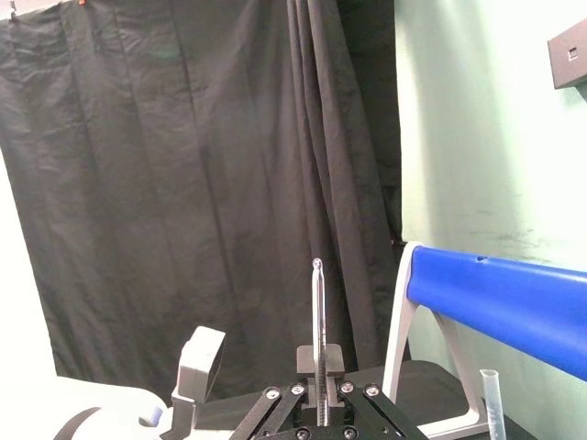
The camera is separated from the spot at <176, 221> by 1.2 meters.
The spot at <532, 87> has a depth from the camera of 0.7 meters.
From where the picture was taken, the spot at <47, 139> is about 1.2 meters away.
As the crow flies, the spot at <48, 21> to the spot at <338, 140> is 1.1 meters.
